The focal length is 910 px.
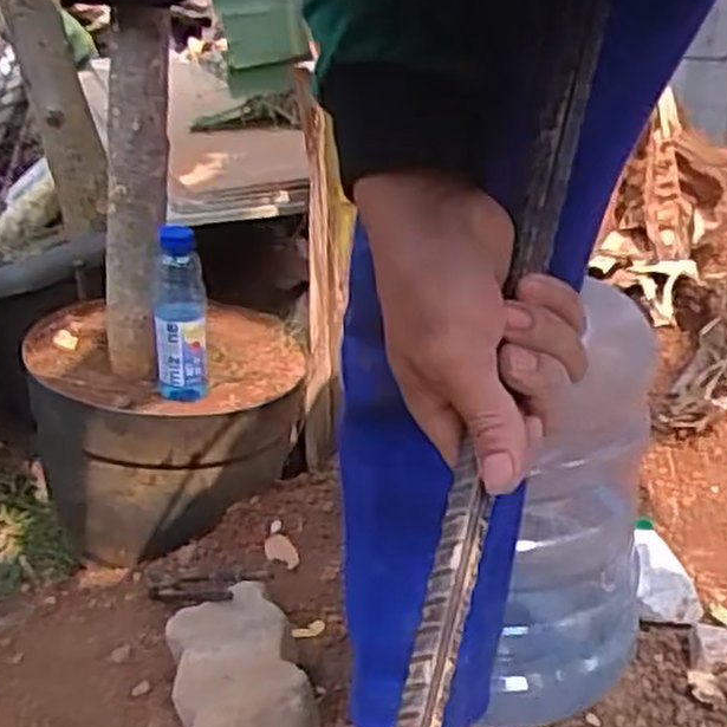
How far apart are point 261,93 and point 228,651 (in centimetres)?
134.1

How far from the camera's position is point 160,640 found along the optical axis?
101.2 cm

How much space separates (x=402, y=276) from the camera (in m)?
0.378

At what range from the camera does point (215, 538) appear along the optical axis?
3.798 feet

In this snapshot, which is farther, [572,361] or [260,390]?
[260,390]

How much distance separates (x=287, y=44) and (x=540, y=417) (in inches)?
69.75

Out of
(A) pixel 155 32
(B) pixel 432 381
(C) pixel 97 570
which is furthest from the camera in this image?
(C) pixel 97 570

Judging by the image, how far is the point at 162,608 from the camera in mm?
1071

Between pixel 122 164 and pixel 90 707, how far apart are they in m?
0.627

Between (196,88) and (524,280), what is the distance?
88.09 inches

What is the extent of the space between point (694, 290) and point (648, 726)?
76.3 centimetres

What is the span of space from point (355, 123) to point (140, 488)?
81.7 centimetres

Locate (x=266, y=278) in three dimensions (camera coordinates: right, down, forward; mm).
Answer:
(-195, -169, 1845)

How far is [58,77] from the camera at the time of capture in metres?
1.432

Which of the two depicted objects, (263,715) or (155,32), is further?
(155,32)

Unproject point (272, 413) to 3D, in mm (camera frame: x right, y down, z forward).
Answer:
(-116, 64, 1160)

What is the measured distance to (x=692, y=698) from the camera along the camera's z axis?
2.710 feet

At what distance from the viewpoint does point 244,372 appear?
1.230m

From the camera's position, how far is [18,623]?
1.158 m

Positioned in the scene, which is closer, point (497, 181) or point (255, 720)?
point (497, 181)

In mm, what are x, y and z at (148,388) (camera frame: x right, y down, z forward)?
(-279, 33, 1181)

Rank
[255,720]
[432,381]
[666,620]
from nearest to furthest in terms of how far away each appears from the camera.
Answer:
1. [432,381]
2. [255,720]
3. [666,620]

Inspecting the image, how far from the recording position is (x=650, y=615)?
0.905 meters
